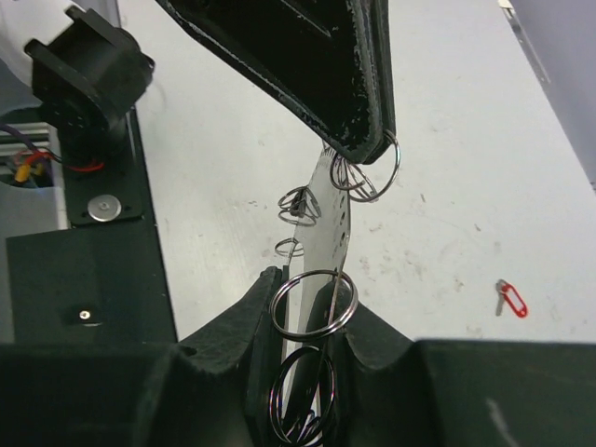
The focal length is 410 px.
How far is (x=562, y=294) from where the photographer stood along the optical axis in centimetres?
57.1

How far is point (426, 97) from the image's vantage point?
629 millimetres

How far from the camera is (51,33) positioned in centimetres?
31.5

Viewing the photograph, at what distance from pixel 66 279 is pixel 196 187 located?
0.159m

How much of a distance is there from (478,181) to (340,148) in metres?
0.543

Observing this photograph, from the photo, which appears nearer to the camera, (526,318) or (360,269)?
(360,269)

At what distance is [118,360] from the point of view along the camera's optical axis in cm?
3.3

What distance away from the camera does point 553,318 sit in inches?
21.67

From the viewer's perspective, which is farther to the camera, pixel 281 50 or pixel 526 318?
pixel 526 318

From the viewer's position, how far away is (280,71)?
0.410 feet

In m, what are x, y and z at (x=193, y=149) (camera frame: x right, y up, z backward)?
(-0.123, 0.087, -0.478)

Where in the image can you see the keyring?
[336, 178]

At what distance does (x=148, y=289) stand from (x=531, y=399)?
0.413m

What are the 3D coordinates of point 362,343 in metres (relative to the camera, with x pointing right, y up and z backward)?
(0.012, -0.023, -0.077)

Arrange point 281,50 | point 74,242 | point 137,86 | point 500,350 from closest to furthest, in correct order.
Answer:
point 500,350 < point 281,50 < point 137,86 < point 74,242

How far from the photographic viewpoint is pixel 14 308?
36.4 centimetres

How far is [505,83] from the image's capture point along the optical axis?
704 millimetres

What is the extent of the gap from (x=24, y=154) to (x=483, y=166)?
23.51 inches
